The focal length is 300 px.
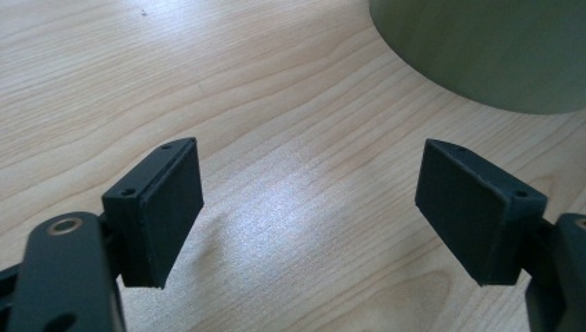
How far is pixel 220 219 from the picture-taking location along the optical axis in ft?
0.398

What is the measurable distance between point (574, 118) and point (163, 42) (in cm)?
23.3

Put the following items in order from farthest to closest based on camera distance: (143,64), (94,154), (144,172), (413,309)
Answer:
(143,64) → (94,154) → (413,309) → (144,172)

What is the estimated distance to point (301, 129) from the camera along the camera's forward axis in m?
0.146

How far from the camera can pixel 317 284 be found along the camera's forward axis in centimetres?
11.2

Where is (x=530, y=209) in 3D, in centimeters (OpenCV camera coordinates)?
(5.4, 1.0, 6.8)

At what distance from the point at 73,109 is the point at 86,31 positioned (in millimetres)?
59

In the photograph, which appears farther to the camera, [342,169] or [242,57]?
[242,57]

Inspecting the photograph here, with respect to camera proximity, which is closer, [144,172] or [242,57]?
[144,172]

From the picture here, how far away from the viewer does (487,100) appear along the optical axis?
6.30 inches

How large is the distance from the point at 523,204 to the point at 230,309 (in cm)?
9.4

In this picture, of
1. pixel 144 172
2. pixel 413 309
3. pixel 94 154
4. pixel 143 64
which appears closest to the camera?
pixel 144 172

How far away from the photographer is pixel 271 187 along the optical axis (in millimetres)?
130

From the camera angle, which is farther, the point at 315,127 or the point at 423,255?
the point at 315,127

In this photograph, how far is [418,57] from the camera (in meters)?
0.167

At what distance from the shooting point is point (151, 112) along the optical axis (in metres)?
0.145

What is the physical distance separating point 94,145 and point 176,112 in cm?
3.8

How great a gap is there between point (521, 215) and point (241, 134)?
110 mm

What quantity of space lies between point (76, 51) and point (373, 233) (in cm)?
17.9

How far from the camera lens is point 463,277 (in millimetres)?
117

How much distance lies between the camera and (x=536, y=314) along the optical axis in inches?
2.54

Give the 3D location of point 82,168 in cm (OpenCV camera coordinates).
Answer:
(-9.0, 0.1, 12.8)

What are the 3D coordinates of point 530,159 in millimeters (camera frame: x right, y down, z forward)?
(119, -3, 147)
